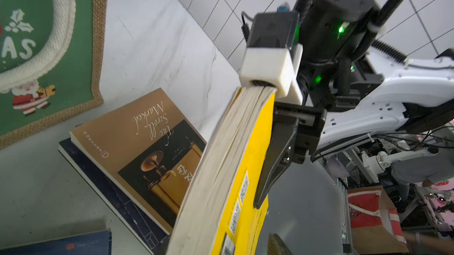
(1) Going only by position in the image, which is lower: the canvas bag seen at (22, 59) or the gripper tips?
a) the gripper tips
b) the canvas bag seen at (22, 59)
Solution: a) the gripper tips
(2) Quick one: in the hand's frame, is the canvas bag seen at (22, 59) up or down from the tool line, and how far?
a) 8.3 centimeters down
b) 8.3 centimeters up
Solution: b) 8.3 centimeters up
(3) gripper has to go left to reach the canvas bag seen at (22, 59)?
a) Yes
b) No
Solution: a) Yes
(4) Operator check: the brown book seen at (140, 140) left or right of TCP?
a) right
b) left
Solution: b) left
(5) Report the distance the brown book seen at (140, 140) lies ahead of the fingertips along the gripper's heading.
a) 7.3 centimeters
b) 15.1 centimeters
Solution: b) 15.1 centimeters
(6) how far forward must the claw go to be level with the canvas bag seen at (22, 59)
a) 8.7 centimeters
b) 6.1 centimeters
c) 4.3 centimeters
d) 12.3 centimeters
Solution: d) 12.3 centimeters
